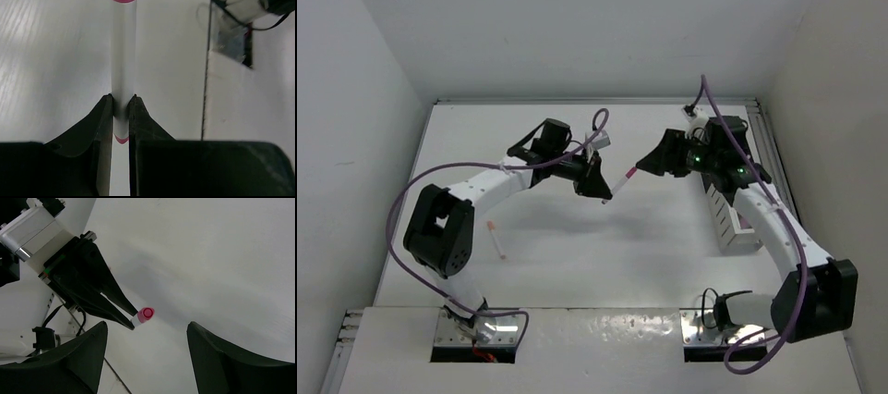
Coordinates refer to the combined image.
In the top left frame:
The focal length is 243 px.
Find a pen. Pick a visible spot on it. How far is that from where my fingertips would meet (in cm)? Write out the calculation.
Where the fingertips would meet: pixel (120, 102), depth ≈ 14.9 cm
Pen: pixel (123, 47), depth ≈ 12.0 cm
Forward = object depth - fingertip depth = 12.0 - 14.9 = -2.9 cm
Right of the fingertips ≈ 0.3 cm
Down from the fingertips ≈ -3.1 cm
Distance = √(forward² + right² + down²) = √((-2.9)² + 0.3² + (-3.1)²) = 4.3 cm
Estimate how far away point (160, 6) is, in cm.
41.1
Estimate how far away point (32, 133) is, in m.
0.270
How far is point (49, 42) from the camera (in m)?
0.302
